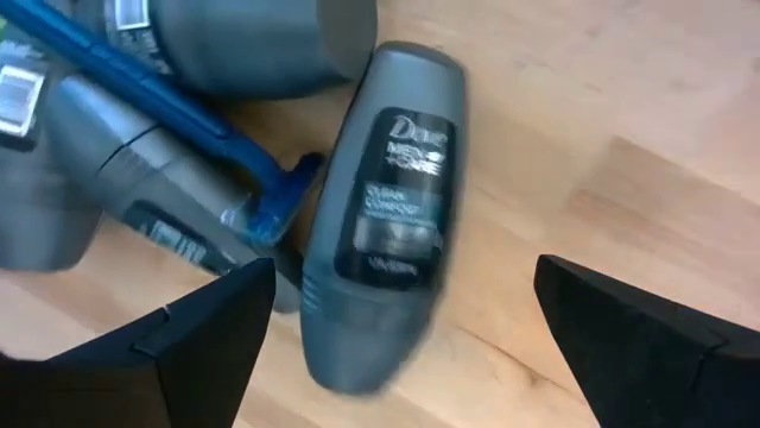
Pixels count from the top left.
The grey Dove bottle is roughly 4.1 cm across.
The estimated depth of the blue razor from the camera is 12.0 cm.
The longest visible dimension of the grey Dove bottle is 11.3 cm.
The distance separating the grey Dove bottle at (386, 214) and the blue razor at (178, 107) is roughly 7.3 cm.
